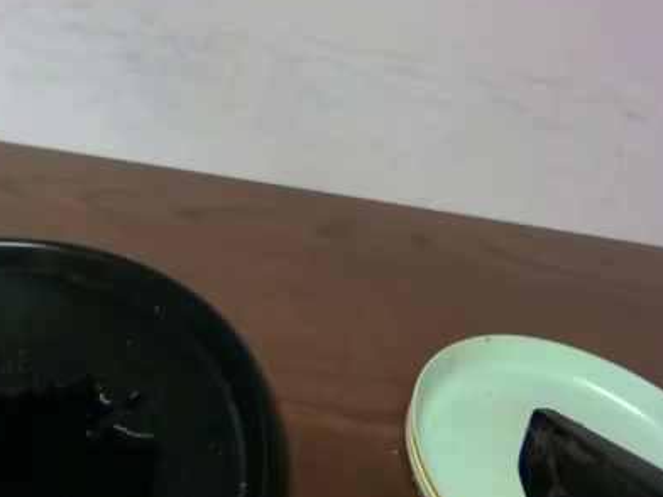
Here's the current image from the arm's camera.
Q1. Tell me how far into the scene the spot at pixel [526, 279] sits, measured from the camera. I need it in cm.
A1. Approx. 49.1 centimeters

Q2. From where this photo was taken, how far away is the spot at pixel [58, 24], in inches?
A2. Approx. 20.5 inches

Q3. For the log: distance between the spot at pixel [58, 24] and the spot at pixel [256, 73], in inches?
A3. Approx. 8.2 inches

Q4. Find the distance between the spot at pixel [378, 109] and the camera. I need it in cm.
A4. Approx. 56.6 centimeters

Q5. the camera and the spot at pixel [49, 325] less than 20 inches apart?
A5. Yep

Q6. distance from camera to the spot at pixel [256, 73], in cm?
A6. Approx. 54.7 centimeters

